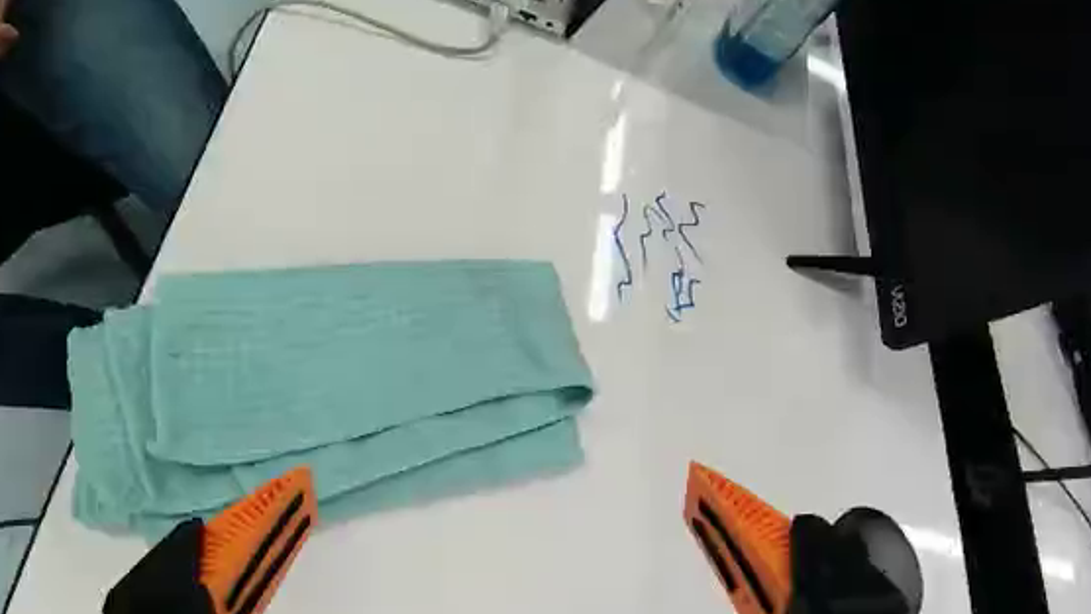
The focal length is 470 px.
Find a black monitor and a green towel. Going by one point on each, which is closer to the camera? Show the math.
Black monitor: pixel (974, 28), depth ≈ 32.2 cm
Green towel: pixel (420, 381), depth ≈ 25.8 cm
Depths: 25.8 < 32.2
Answer: green towel
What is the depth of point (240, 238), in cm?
27.7
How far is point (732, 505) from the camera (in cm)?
14.7
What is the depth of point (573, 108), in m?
0.385
